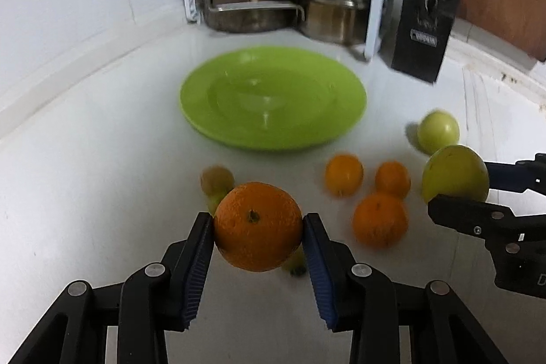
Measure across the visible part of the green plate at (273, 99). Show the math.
True span ≈ 21.7 cm
Edges: (178, 98), (367, 98)
Span in the image = 367 - 178 = 189 px
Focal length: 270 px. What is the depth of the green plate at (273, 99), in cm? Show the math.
Depth = focal length * true span / span in the image = 270 * 21.7 / 189 = 31.0 cm
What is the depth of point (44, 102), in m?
0.352
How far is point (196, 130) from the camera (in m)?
0.288
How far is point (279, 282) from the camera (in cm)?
17.0
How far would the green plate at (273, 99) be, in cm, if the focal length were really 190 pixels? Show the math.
Depth = focal length * true span / span in the image = 190 * 21.7 / 189 = 21.8 cm
